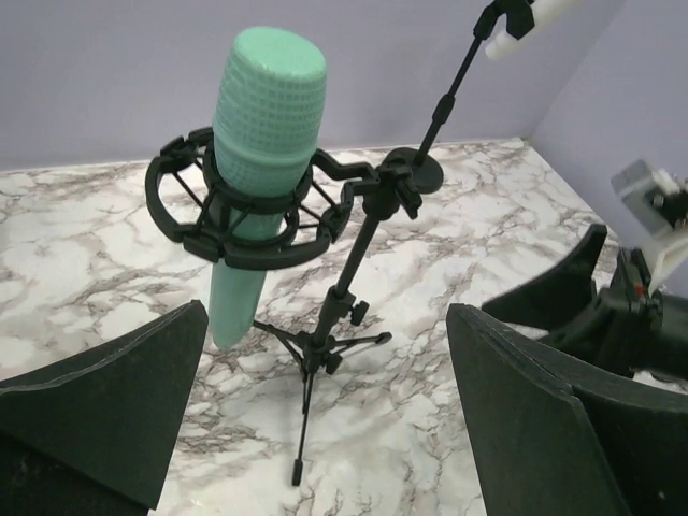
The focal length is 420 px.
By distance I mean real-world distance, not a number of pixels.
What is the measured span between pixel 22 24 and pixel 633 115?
3.059 ft

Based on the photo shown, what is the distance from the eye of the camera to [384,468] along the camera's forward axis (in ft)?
1.384

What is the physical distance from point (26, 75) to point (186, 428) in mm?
426

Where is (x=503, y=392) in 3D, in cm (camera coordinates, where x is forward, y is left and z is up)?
(10.2, -3.8, -3.2)

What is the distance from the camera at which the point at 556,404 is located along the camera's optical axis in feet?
0.253

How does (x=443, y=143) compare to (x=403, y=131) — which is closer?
(x=403, y=131)

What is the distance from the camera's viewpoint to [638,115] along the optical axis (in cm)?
76.6

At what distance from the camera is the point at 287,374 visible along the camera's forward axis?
1.497ft

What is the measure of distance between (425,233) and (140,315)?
1.359ft

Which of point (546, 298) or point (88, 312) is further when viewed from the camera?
point (88, 312)

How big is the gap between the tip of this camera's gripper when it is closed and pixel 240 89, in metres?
0.089

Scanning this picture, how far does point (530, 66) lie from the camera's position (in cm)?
78.8

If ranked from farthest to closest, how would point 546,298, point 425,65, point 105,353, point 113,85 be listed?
point 425,65, point 113,85, point 546,298, point 105,353

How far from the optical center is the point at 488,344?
4.39 inches

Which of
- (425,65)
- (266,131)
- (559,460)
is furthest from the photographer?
(425,65)

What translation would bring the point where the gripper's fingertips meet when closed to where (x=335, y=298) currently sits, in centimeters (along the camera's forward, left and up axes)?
(19.4, 0.3, -1.0)

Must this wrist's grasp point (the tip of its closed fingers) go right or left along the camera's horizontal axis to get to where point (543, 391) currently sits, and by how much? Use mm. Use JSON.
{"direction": "right", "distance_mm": 45}

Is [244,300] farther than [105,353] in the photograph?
Yes

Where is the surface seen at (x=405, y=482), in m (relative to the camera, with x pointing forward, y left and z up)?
(0.418, -0.059, -0.219)

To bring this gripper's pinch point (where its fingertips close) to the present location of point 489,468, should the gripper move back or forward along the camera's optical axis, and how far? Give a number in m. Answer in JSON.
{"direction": "back", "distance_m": 0.038}

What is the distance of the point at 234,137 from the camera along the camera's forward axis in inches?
6.56

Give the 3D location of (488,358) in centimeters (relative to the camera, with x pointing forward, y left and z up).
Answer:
(11.2, -3.8, -2.5)

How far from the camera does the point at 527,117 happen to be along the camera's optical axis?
2.983ft

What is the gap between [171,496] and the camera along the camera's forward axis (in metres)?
0.360

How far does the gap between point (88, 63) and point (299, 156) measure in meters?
0.455

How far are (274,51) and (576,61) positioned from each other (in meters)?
0.892

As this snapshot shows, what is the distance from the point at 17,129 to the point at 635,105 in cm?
97.6
